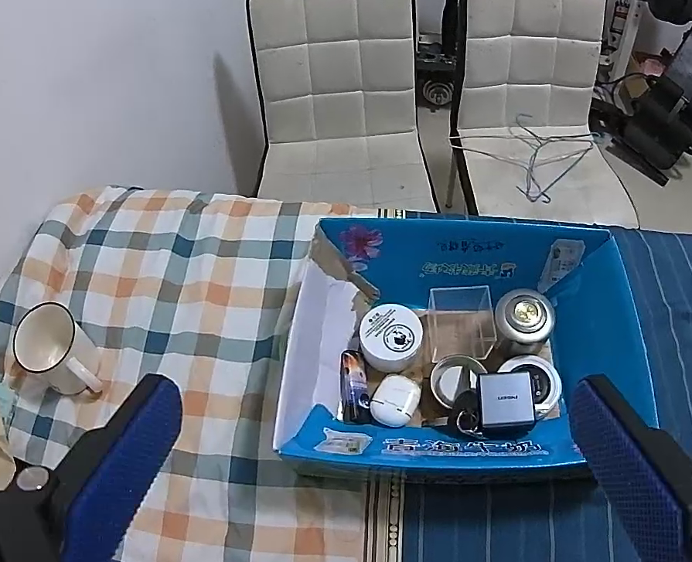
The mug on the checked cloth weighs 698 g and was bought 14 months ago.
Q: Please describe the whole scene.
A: An open blue box holding several small containers and gadgets sits on a table covered with checked and dark blue striped cloth. A pale mug with a dark rim stands to the left, and two gripper fingers reach in from the lower corners. Behind the table are two pale padded chairs, one with wire hangers on its seat.
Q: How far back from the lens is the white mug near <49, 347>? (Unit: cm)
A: Around 51.0 cm
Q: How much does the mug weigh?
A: The mug weighs 698 g.
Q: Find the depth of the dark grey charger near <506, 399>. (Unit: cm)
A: Around 43.4 cm
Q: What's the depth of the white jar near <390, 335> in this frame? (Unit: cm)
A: Around 50.5 cm
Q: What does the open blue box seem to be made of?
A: Printed cardboard
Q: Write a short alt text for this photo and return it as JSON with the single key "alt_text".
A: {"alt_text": "An open blue box of small items on a cloth-covered table, with a mug to the left and two pale chairs behind."}
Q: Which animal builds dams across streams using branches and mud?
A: Beavers build dams across streams using branches and mud.
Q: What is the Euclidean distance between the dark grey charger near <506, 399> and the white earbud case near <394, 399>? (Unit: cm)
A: Around 11.5 cm
